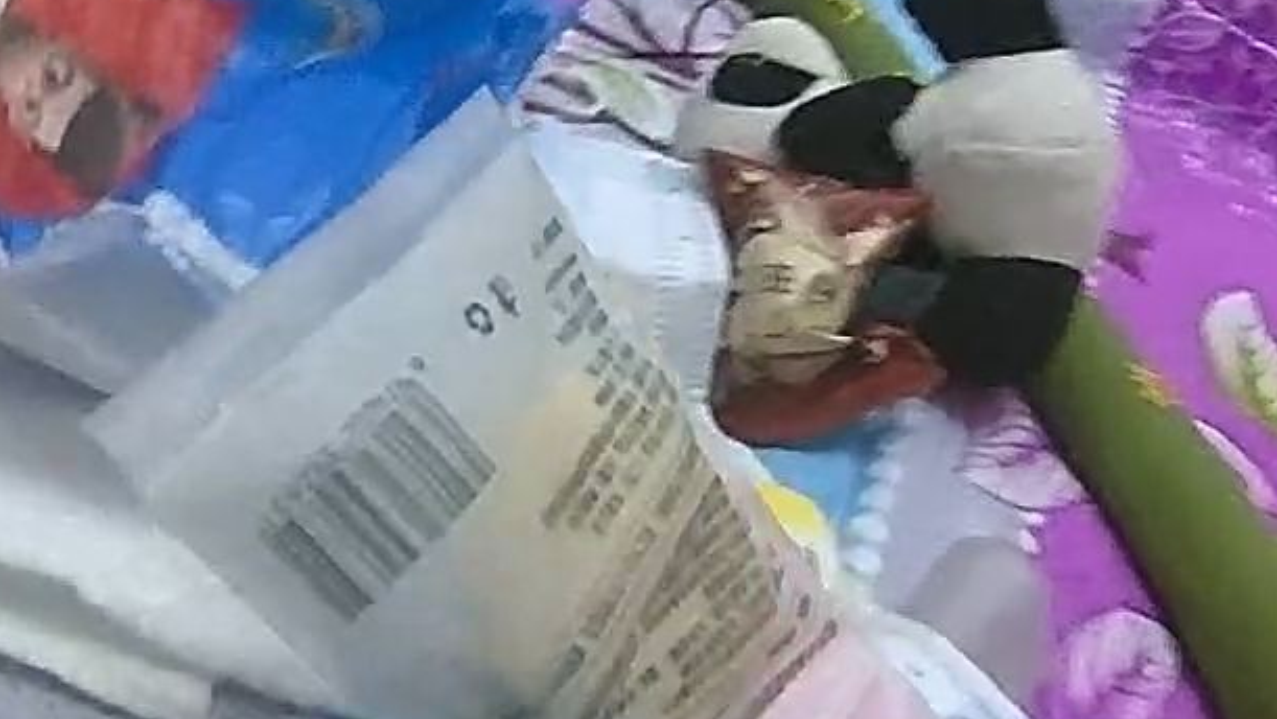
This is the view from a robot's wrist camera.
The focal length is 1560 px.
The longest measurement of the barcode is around 2 cm.
